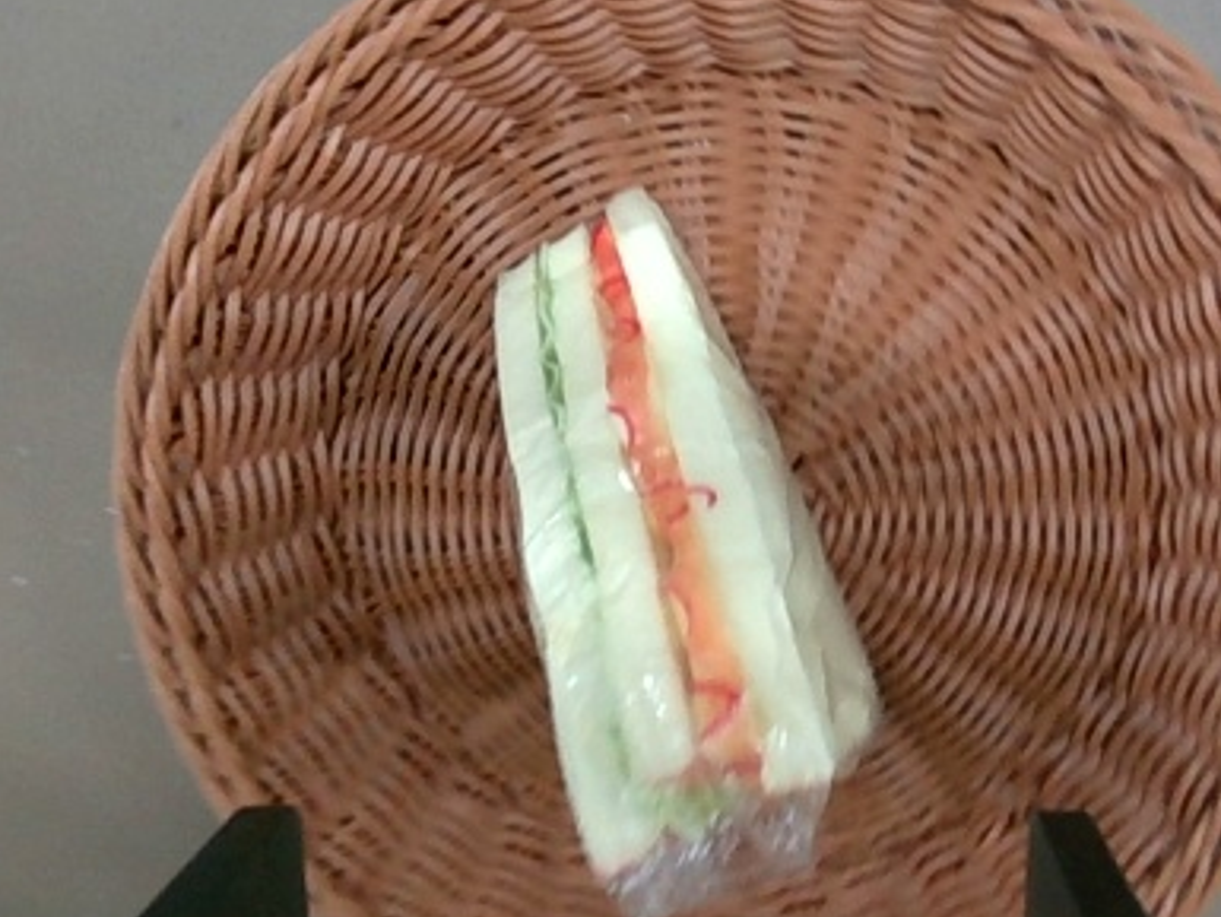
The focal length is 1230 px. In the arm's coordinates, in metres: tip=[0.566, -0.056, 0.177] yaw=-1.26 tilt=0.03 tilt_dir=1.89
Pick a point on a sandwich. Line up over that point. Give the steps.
Sandwich: at (673, 563)
Spot straight below the gripper: (709, 664)
Offset right in the picture ≈ -0.008 m
Offset up in the picture ≈ 0.015 m
Picture right, in the arm's axes = (cos(yaw), sin(yaw)) = (cos(-1.26), sin(-1.26)) = (0.306, -0.952)
Picture up, in the arm's axes = (-sin(yaw), cos(yaw)) = (0.952, 0.306)
Move = offset right × picture right + offset up × picture up = -0.008 × (0.306, -0.952) + 0.015 × (0.952, 0.306) = (0.012, 0.012) m
Target = tip + move = (0.566, -0.056) + (0.012, 0.012) = (0.578, -0.044) m
Distance to move = √(0.012² + 0.012²) = 0.017 m
Lined up already (within 0.02 m)? 0.017 < 0.02, so yes
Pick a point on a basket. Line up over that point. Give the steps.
Basket: at (1108, 293)
Spot straight below the gripper: (709, 664)
Offset right in the picture ≈ 0.095 m
Offset up in the picture ≈ 0.061 m
Picture right, in the arm's axes = (cos(yaw), sin(yaw)) = (cos(-1.26), sin(-1.26)) = (0.306, -0.952)
Picture up, in the arm's axes = (-sin(yaw), cos(yaw)) = (0.952, 0.306)
Move = offset right × picture right + offset up × picture up = 0.095 × (0.306, -0.952) + 0.061 × (0.952, 0.306) = (0.087, -0.072) m
Target = tip + move = (0.566, -0.056) + (0.087, -0.072) = (0.653, -0.128) m
Distance to move = √(0.087² + (-0.072)²) = 0.113 m
Lined up already (within 0.02 m)? 0.113 ≥ 0.02, so no
